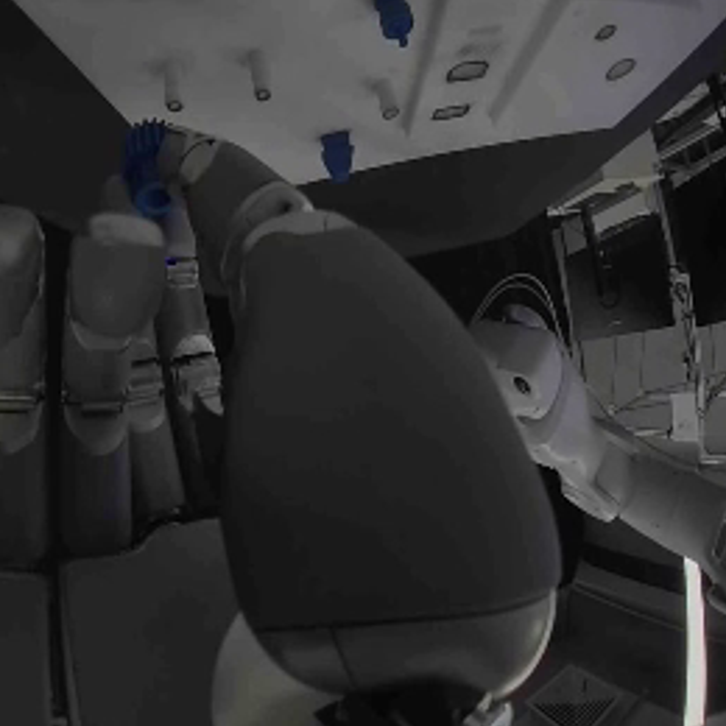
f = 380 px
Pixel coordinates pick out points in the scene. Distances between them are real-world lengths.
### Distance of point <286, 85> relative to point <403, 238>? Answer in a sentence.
Taking depth into account, point <403, 238> and point <286, 85> are 39.4 cm apart.

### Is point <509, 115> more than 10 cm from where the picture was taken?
Yes.

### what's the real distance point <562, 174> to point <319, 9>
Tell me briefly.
Going straight from point <562, 174> to point <319, 9> covers 39.4 cm.

